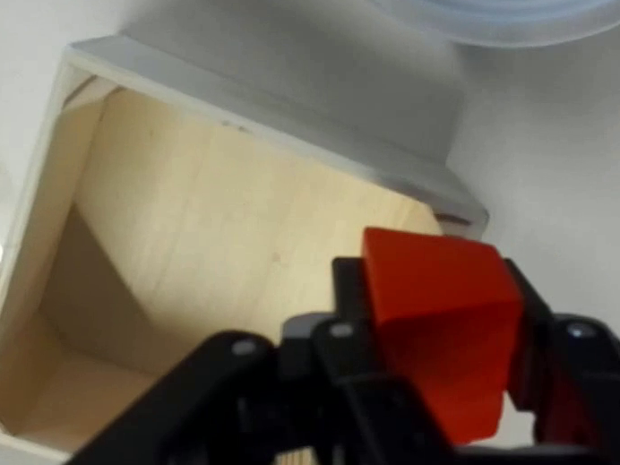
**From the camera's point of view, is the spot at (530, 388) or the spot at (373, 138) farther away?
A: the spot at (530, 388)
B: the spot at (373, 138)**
B: the spot at (373, 138)

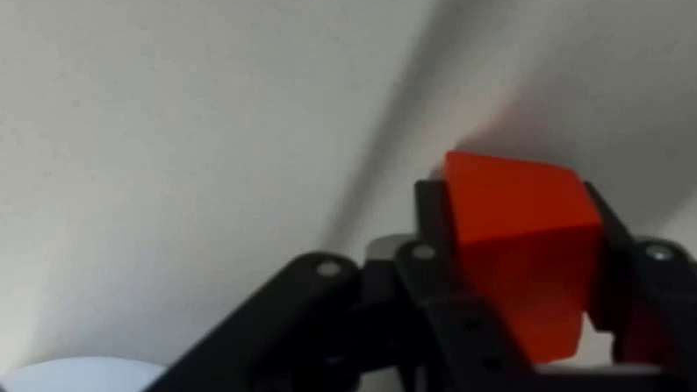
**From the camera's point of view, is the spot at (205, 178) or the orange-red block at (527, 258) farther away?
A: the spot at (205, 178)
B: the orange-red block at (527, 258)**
A: the spot at (205, 178)

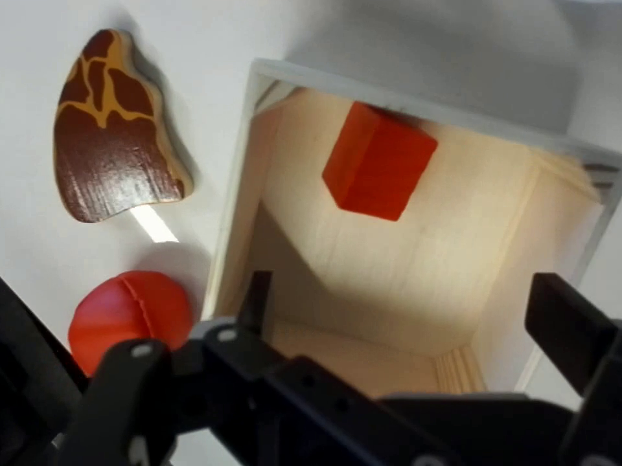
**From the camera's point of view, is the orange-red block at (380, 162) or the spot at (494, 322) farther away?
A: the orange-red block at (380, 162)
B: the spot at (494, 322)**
B: the spot at (494, 322)

